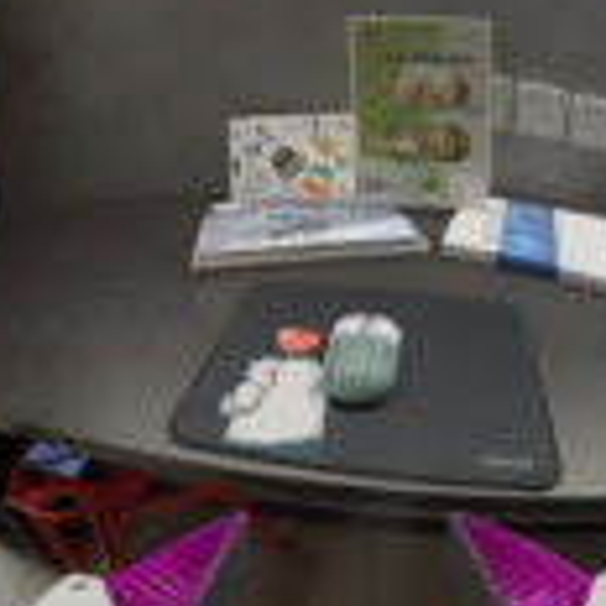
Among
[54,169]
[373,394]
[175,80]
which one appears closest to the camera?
[373,394]

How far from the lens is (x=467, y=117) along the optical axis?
2.005 feet

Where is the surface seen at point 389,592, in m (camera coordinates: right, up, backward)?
(0.208, -0.739, -0.986)

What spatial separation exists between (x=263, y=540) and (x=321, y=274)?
927mm

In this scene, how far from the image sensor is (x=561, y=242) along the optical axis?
554mm

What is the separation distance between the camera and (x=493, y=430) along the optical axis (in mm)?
310

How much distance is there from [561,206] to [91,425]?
776 millimetres

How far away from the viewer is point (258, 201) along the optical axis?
0.737m

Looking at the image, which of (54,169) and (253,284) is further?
(54,169)

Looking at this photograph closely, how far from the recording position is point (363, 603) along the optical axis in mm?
967

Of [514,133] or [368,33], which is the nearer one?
[368,33]

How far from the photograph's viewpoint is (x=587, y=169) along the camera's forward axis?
25.92 inches

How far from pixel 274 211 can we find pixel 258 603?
0.946 metres

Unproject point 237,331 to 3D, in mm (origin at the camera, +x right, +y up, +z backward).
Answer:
(-63, -27, -438)

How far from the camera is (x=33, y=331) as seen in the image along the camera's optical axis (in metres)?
0.459

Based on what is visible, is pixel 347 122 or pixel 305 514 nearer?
pixel 347 122

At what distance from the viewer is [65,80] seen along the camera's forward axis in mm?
771

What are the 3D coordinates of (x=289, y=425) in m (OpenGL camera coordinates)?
(-0.011, -0.090, -0.329)

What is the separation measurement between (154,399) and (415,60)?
0.564 meters

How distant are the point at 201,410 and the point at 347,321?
0.153 m

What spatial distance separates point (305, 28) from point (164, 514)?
1.327 meters

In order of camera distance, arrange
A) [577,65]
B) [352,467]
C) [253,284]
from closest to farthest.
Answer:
[352,467], [253,284], [577,65]

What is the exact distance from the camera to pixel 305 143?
72.6 cm
